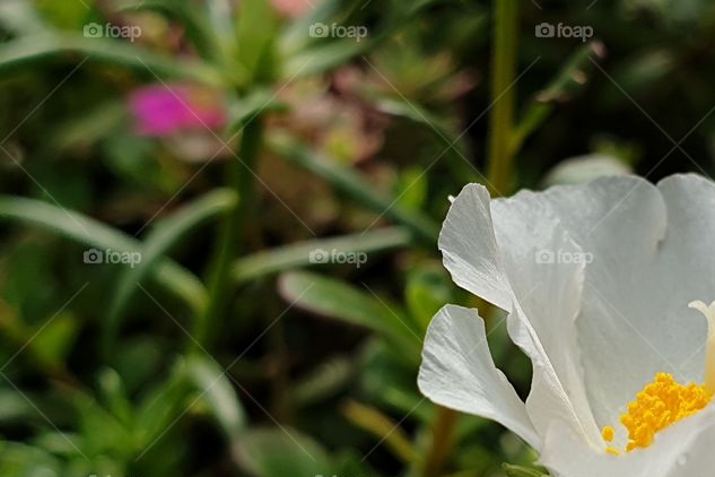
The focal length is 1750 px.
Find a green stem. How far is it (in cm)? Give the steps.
Location: (230, 235)
Edge pixels: (203, 350), (258, 118)
Apparent span = √((258 − 203)² + (350 − 118)²) = 238 px
Real span ≈ 2.2 cm
Distance from the camera = focal length × real span / apparent span = 1750 × 2.2 / 238 = 16.2 cm
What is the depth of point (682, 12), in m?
0.218
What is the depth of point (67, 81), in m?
0.211
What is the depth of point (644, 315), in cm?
12.4
